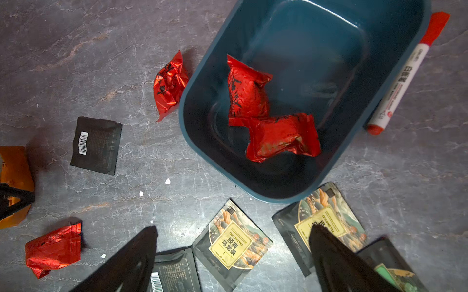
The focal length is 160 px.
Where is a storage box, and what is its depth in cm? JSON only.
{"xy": [193, 101], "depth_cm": 19.2}
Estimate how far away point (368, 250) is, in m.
0.199
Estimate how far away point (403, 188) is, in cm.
19.7
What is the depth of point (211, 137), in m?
0.229
